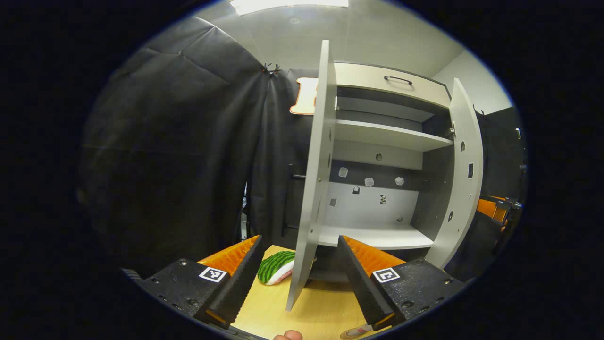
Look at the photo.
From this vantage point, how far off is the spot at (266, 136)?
779mm
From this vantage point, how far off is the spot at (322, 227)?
562mm
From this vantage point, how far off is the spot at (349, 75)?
400mm
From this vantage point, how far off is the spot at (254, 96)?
694mm
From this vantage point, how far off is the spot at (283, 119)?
795mm
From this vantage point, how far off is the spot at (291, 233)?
789mm
